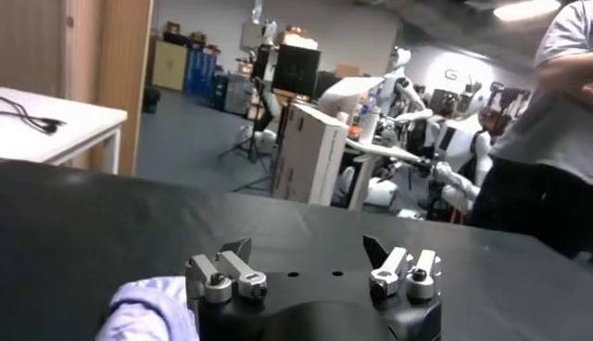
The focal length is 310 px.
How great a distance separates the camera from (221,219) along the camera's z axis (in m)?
0.516

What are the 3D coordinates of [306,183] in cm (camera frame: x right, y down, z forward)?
(3.9, 5.8, 139.7)

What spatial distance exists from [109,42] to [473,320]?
6.256 ft

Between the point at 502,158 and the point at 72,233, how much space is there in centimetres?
124.3

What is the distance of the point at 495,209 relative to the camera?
1092 mm

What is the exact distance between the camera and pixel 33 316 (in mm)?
261

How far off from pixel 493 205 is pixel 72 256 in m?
1.230

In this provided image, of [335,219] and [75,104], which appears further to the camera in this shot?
[75,104]

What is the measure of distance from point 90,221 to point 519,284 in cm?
81.4

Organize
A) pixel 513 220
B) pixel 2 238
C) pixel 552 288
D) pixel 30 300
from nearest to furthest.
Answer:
pixel 30 300 < pixel 2 238 < pixel 552 288 < pixel 513 220

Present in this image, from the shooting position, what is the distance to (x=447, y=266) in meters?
0.623

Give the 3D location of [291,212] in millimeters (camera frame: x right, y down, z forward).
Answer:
(-13, 85, 627)

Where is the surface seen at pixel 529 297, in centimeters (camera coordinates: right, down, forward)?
(46.8, 25.5, 60.8)

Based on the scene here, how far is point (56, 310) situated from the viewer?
0.272m

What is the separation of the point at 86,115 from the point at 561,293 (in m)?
1.247

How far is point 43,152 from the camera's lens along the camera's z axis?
54.9 cm

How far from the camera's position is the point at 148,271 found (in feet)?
1.160

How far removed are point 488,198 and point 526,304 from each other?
62.3 cm

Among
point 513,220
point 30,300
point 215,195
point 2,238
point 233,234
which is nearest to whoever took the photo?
point 30,300

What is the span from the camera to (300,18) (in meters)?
4.886

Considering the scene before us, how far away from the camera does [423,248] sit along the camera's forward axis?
2.193 feet

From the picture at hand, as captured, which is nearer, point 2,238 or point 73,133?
point 2,238

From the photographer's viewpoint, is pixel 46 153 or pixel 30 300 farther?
pixel 46 153
